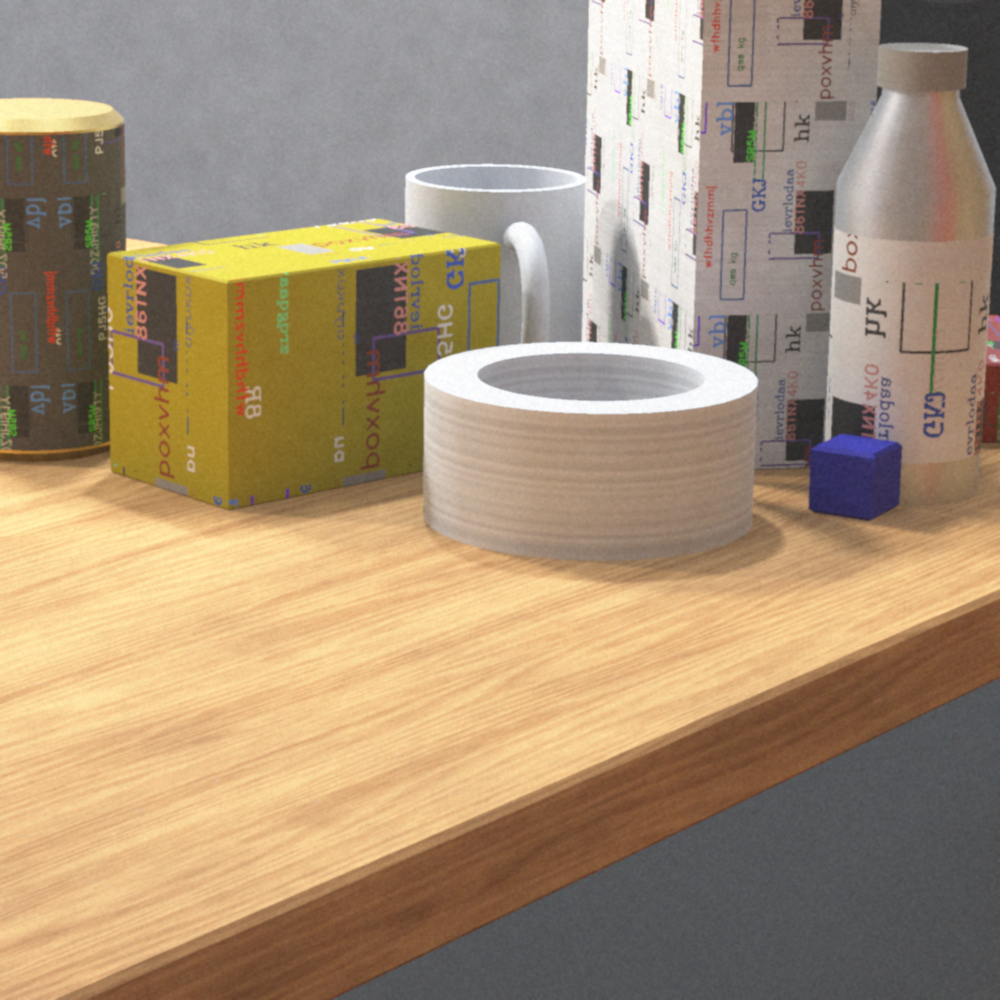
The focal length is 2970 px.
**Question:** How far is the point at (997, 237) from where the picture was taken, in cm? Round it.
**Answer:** 445 cm

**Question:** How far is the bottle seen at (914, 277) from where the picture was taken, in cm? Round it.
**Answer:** 100 cm

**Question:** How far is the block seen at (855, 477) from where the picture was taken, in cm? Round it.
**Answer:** 100 cm

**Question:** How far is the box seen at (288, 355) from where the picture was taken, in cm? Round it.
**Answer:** 100 cm

